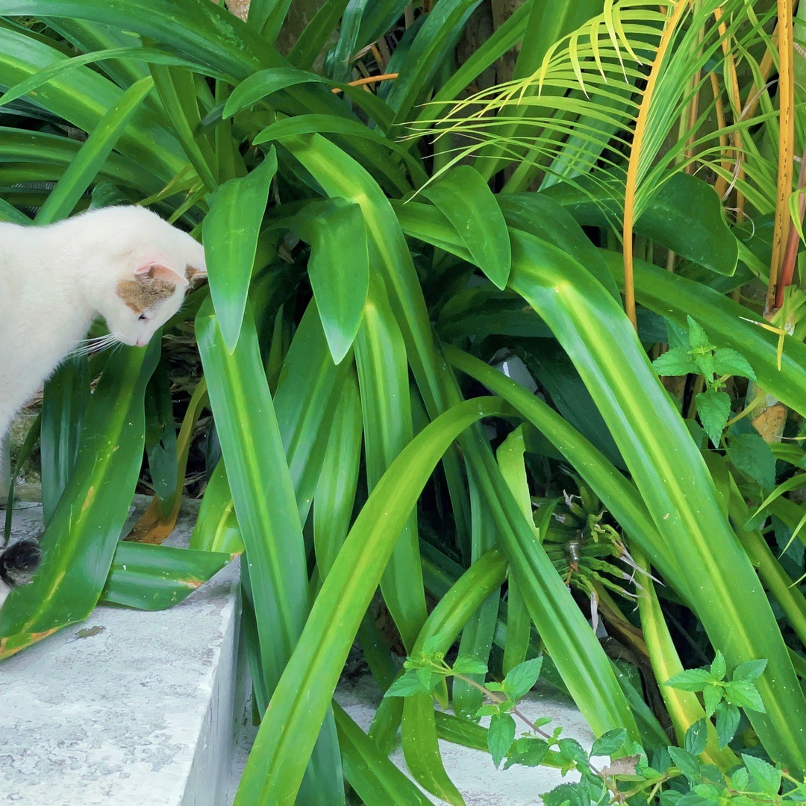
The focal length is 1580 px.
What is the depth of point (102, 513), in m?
1.368
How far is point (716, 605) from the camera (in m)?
1.272
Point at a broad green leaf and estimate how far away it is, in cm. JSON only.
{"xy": [264, 525], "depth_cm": 130.0}
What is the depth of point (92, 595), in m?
1.330
